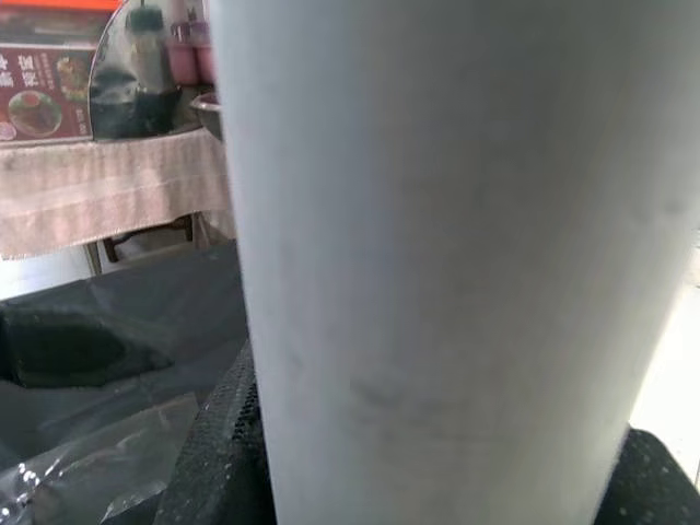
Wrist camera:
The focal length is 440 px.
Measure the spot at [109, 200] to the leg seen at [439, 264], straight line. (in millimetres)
729 millimetres
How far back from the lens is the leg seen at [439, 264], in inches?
1.9 inches
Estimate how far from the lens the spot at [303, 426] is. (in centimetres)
6.1 centimetres
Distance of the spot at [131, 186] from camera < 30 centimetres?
no
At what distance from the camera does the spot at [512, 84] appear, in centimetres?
4.2 centimetres
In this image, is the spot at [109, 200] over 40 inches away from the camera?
no
